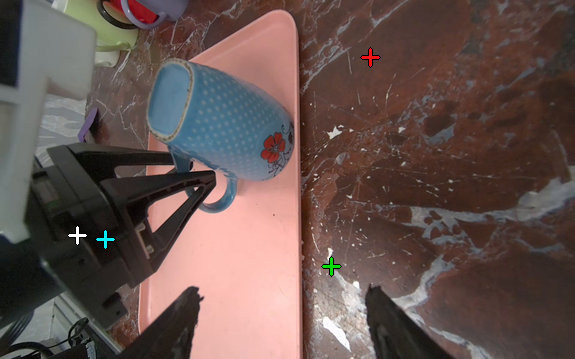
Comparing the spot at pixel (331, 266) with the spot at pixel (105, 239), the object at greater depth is the spot at pixel (331, 266).
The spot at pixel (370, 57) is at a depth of 17.0 centimetres.
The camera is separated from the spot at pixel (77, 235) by 8.9 centimetres.
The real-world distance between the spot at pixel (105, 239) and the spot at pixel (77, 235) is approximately 2.3 centimetres.
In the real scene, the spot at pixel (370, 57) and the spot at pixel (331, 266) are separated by 16.9 centimetres, point to point.
